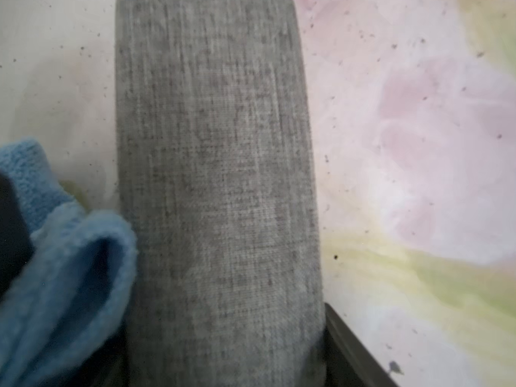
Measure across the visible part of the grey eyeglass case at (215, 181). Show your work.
True size ≈ 5.6 cm
Edges: (119, 187), (313, 175)
Apparent size = √((313 − 119)² + (187 − 175)²) = 194 px
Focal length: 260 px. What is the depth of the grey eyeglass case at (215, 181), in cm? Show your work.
Distance = focal length × true size / apparent size = 260 × 5.6 / 194 = 7.5 cm
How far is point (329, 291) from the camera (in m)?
0.102
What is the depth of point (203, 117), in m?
0.071
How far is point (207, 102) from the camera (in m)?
0.071
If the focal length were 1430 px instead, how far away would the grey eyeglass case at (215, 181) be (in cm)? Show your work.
Distance = focal length × true size / apparent size = 1430 × 5.6 / 194 = 41.3 cm
